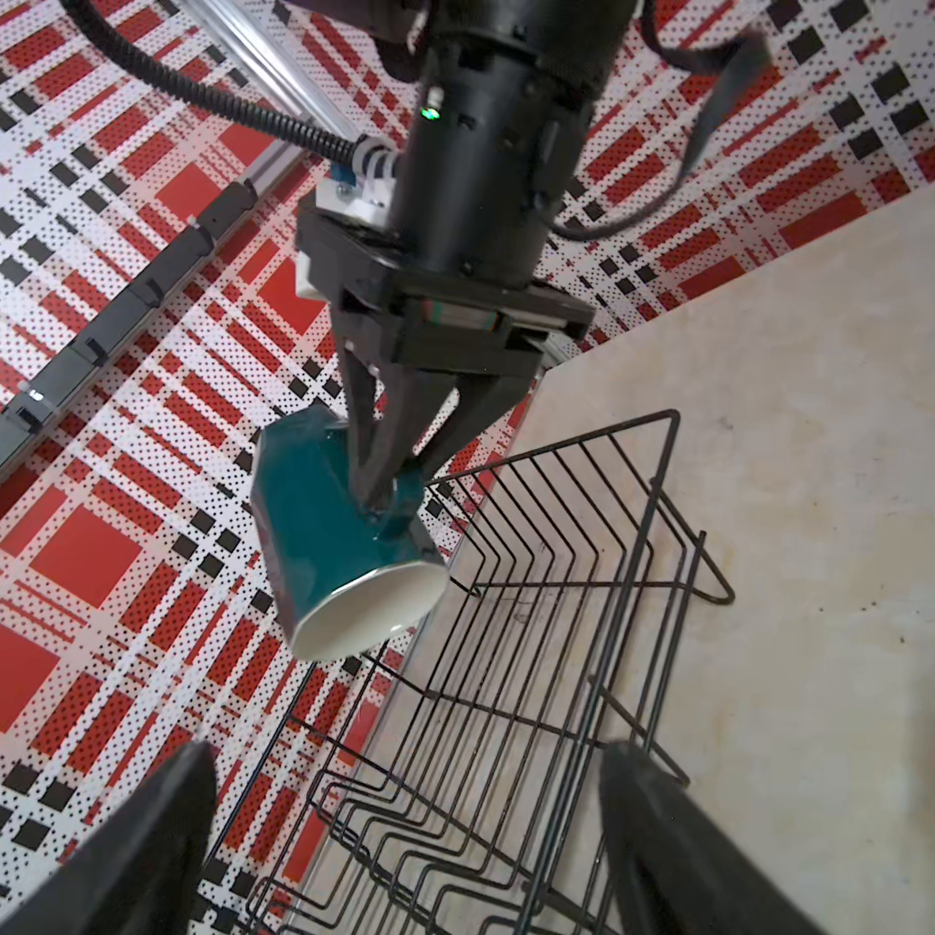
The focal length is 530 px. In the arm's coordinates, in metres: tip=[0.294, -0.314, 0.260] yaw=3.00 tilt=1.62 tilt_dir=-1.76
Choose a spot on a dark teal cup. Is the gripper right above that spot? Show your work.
Dark teal cup: pixel (354, 564)
Spot straight below the gripper: below the image
Error right in the image ≈ -0.043 m
Error up in the image ≈ 0.129 m
Image right, in the arm's axes = (cos(yaw), sin(yaw)) = (cos(3.00), sin(3.00)) = (-0.990, 0.141)
Image up, in the arm's axes = (-sin(yaw), cos(yaw)) = (-0.141, -0.990)
Move = error right × image right + error up × image up = -0.043 × (-0.990, 0.141) + 0.129 × (-0.141, -0.990) = (0.024, -0.134) m
New position = tip + move = (0.294, -0.314) + (0.024, -0.134) = (0.318, -0.448) m
Distance to move = √(0.024² + (-0.134)²) = 0.136 m
Lined up (within 0.02 m)? 0.136 ≥ 0.02, so no
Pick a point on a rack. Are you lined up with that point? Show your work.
Rack: pixel (454, 808)
Spot straight below the gripper: below the image
Error right in the image ≈ -0.197 m
Error up in the image ≈ 0.226 m
Image right, in the arm's axes = (cos(yaw), sin(yaw)) = (cos(3.00), sin(3.00)) = (-0.990, 0.141)
Image up, in the arm's axes = (-sin(yaw), cos(yaw)) = (-0.141, -0.990)
Move = error right × image right + error up × image up = -0.197 × (-0.990, 0.141) + 0.226 × (-0.141, -0.990) = (0.163, -0.252) m
New position = tip + move = (0.294, -0.314) + (0.163, -0.252) = (0.457, -0.566) m
Distance to move = √(0.163² + (-0.252)²) = 0.300 m
Lined up (within 0.02 m)? 0.300 ≥ 0.02, so no
